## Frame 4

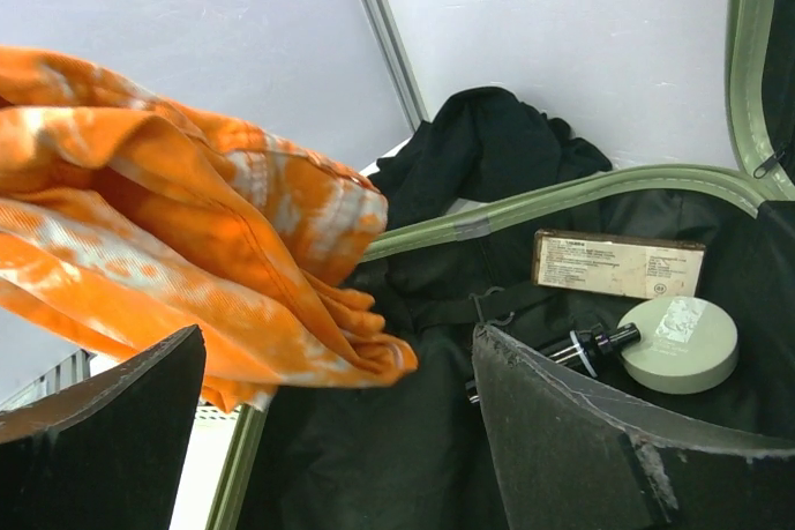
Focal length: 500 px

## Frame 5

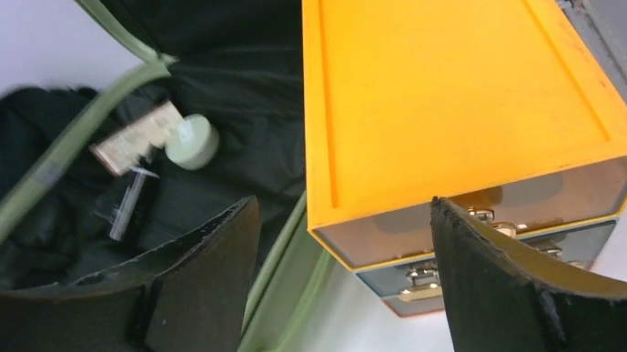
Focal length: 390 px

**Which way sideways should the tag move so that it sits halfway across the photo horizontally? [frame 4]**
left

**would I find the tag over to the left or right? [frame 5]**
left

